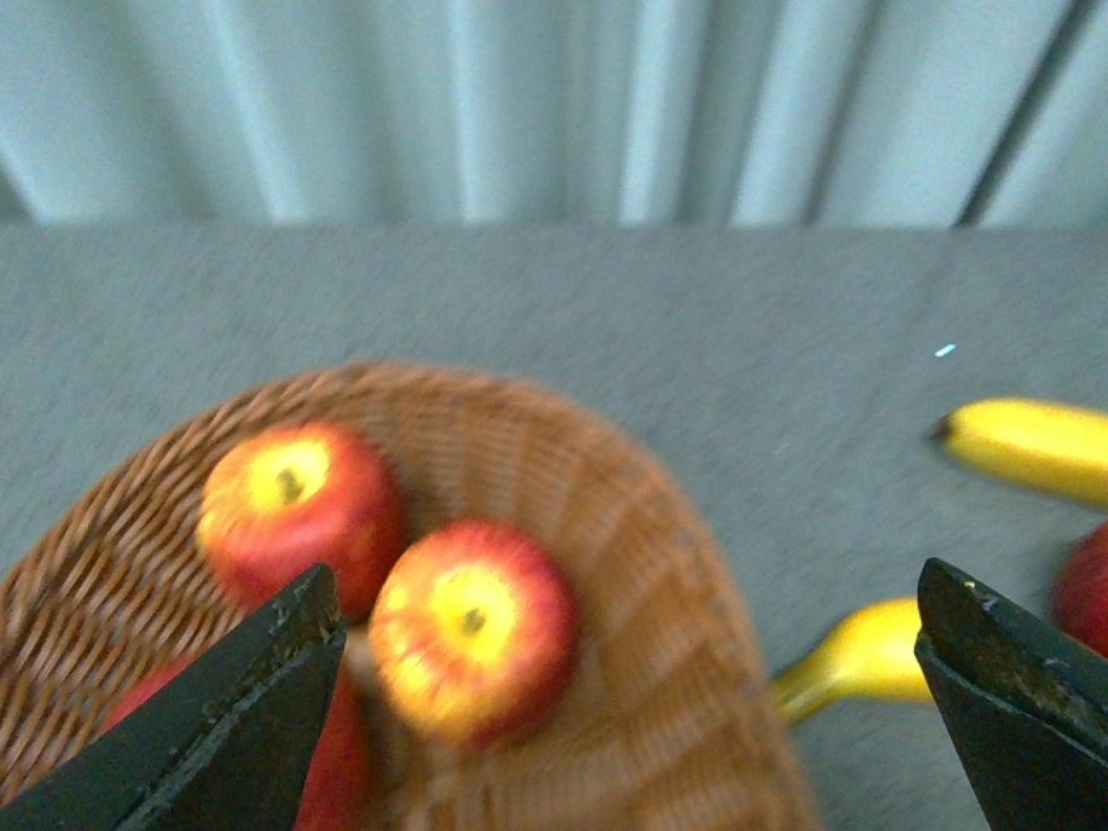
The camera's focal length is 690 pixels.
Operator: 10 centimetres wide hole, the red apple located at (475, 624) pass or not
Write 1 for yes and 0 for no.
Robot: 1
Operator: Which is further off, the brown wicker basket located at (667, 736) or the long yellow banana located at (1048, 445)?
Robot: The long yellow banana.
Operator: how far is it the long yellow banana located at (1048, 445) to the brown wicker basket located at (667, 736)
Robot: 22.9 centimetres.
